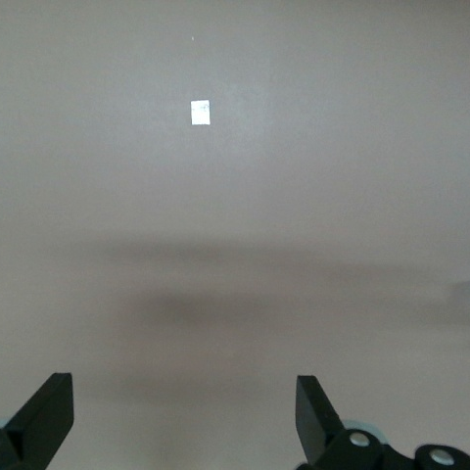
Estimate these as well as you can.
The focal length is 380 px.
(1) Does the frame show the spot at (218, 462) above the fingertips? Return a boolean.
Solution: false
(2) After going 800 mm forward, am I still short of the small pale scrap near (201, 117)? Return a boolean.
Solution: false
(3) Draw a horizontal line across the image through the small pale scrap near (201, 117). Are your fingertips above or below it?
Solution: below
